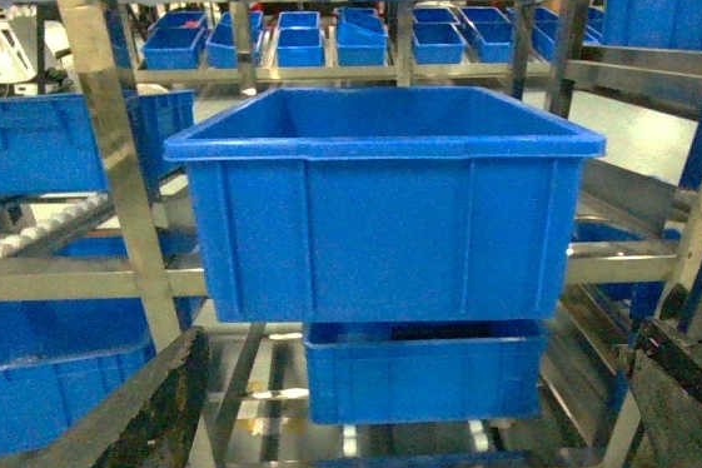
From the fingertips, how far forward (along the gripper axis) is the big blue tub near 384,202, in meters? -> 0.291
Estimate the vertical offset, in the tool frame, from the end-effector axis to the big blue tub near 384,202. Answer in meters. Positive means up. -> -0.118
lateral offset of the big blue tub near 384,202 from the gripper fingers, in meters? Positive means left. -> +0.005
